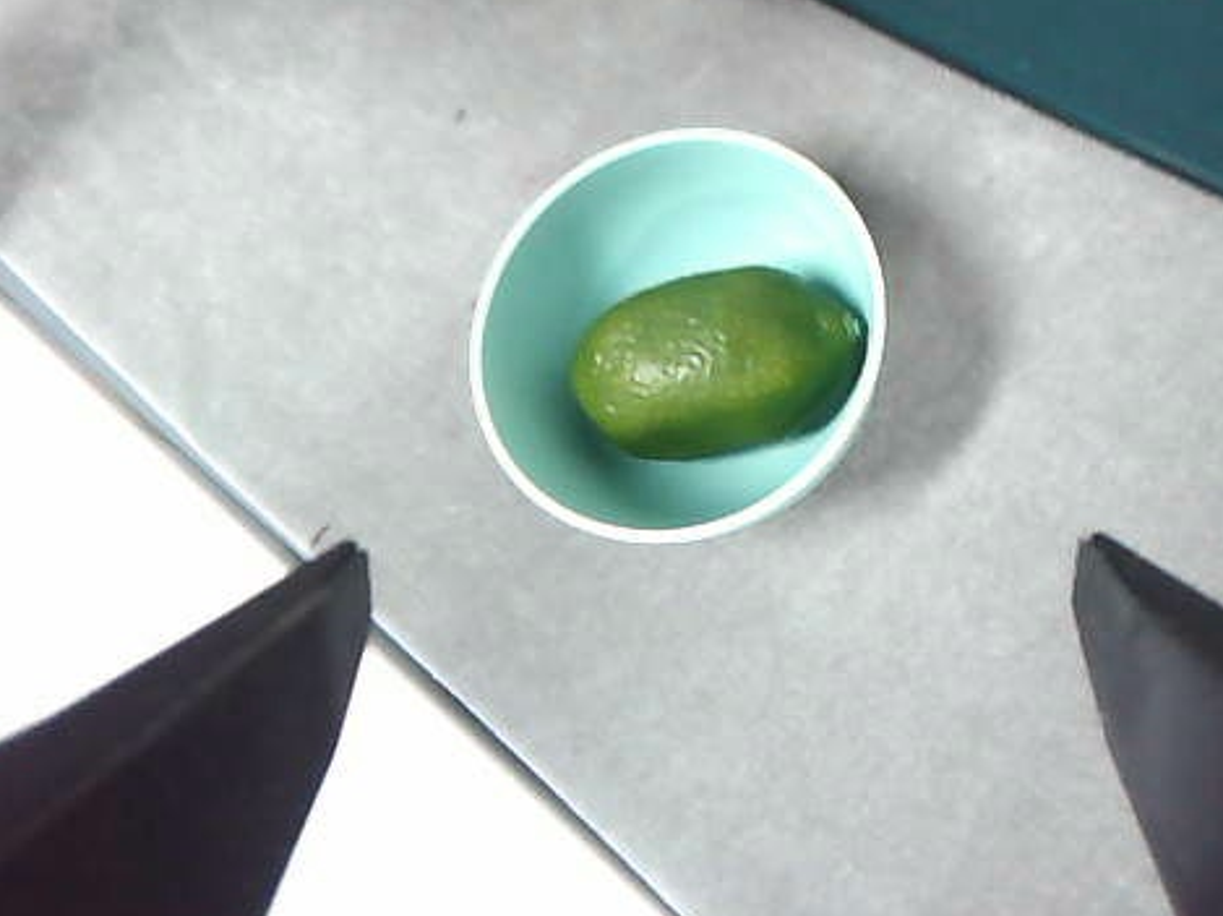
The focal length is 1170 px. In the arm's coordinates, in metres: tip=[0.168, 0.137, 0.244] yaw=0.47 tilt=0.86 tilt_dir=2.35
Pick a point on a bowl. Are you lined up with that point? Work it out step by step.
Bowl: pixel (520, 272)
Spot straight below the gripper: (989, 739)
Error right in the image ≈ -0.118 m
Error up in the image ≈ 0.126 m
Image right, in the arm's axes = (cos(yaw), sin(yaw)) = (cos(0.47), sin(0.47)) = (0.892, 0.453)
Image up, in the arm's axes = (-sin(yaw), cos(yaw)) = (-0.453, 0.892)
Move = error right × image right + error up × image up = -0.118 × (0.892, 0.453) + 0.126 × (-0.453, 0.892) = (-0.162, 0.059) m
Goal = tip + move = (0.168, 0.137) + (-0.162, 0.059) = (0.006, 0.196) m
Length of the move = √((-0.162)² + 0.059²) = 0.172 m
Lined up (within 0.02 m)? 0.172 ≥ 0.02, so no
